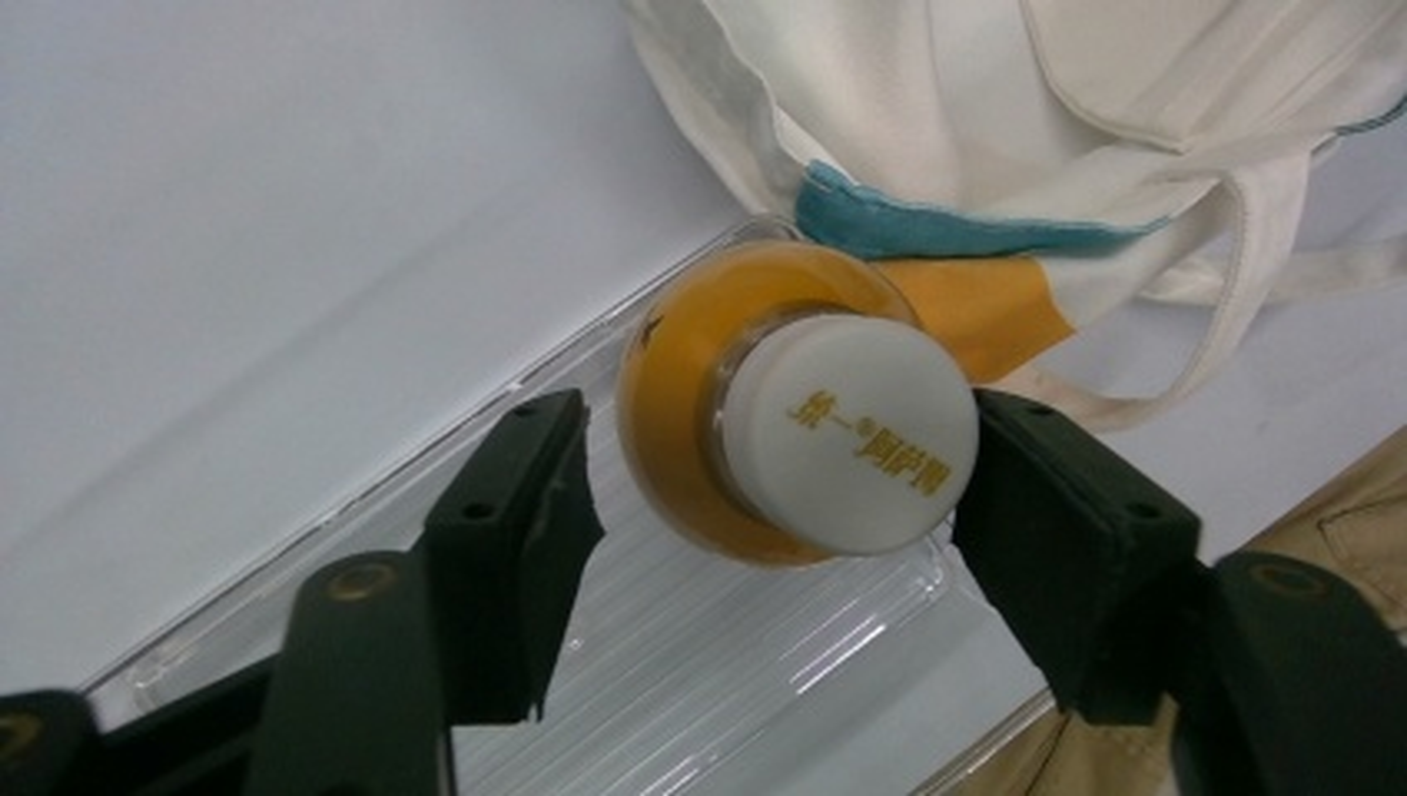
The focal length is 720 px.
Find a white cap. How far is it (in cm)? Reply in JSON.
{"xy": [847, 402], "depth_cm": 7.3}
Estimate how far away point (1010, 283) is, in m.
0.18
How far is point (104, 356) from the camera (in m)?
0.23
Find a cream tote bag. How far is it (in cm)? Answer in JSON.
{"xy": [1023, 147], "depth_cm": 26.2}
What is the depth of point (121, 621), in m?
0.24
